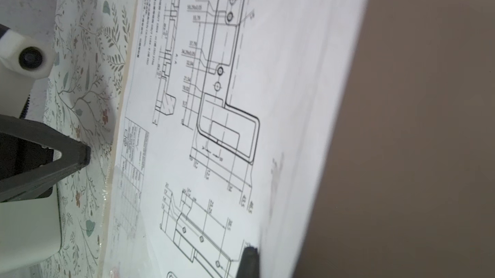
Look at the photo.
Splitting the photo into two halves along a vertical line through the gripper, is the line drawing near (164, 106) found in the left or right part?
left
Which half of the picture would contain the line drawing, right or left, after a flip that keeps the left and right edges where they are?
left
